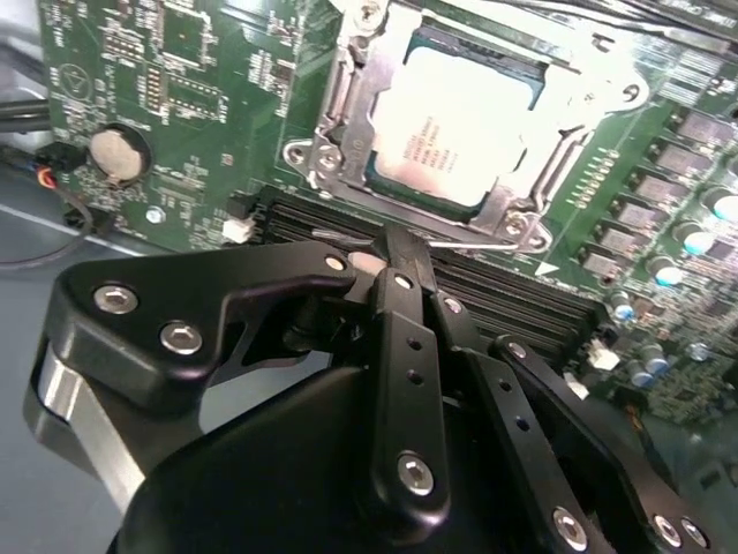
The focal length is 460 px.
**Distance of the point at column 194, row 249 relative to the point at column 28, row 28?
[a] 5.4 centimetres
[b] 10.3 centimetres
[c] 19.8 centimetres
[d] 37.9 centimetres**
b

**I want the one farther from the camera, the point at column 475, row 338 or the point at column 405, row 367.
[a] the point at column 475, row 338
[b] the point at column 405, row 367**
a

**Range to the point at column 194, row 249?
[a] 20.1 centimetres
[b] 10.2 centimetres**
a

**Tell me: the point at column 635, row 30 or the point at column 600, row 366, which is nearer the camera?
[a] the point at column 600, row 366
[b] the point at column 635, row 30**
b

**distance from camera to the point at column 28, row 28?
[a] 17.3 centimetres
[b] 112.6 centimetres
[c] 60.3 centimetres
[d] 32.3 centimetres**
a

**How far is the point at column 374, row 382 from where the picture was taken?
[a] 31.3 centimetres
[b] 20.0 centimetres
[c] 8.2 centimetres
[d] 12.8 centimetres**
c

**How far are the point at column 600, row 366 and the point at column 374, row 382 from each other?
[a] 13.0 centimetres
[b] 18.7 centimetres
[c] 26.8 centimetres**
a

**how far between the point at column 405, row 367 and the point at column 635, row 30
[a] 25.3 centimetres
[b] 53.9 centimetres
[c] 11.9 centimetres
[d] 114.9 centimetres**
c

